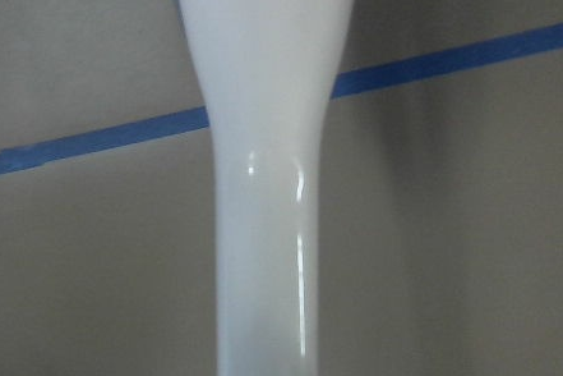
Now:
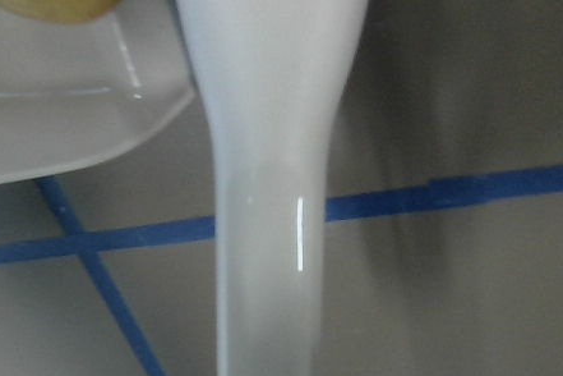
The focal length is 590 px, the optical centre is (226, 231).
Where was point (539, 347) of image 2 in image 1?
[111, 277]
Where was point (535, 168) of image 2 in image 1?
[51, 142]
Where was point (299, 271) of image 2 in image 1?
moved
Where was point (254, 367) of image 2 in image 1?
moved
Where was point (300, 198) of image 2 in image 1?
moved
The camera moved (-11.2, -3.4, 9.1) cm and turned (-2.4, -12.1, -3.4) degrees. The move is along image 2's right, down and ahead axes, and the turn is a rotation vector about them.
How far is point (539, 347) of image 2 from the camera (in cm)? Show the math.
Same point in image 1: (111, 277)
Lens distortion: small
Corrected for the turn = (111, 277) rotated by (2.4, 12.1, 3.4) degrees = (235, 248)
Disparity in x = 235 - 539 = -304 px
Pixels from centre = 235 - 226 = 9 px
Depth = (focal length × move right - pixels from centre × move ahead) / disparity = (590 × (-11.2) - 9 × 9.1) / (-304) = (-6608 - 81.9) / (-304) = -6689.9 / (-304) = 22.0 cm
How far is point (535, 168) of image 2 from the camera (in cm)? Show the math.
Same point in image 1: (51, 142)
Lens distortion: small
Corrected for the turn = (51, 142) rotated by (2.4, 12.1, 3.4) degrees = (186, 114)
Disparity in x = 186 - 535 = -349 px
Pixels from centre = 186 - 226 = -40 px
Depth = (focal length × move right - pixels from centre × move ahead) / disparity = (590 × (-11.2) - (-40) × 9.1) / (-349) = (-6608 - (-364)) / (-349) = -6244 / (-349) = 17.9 cm
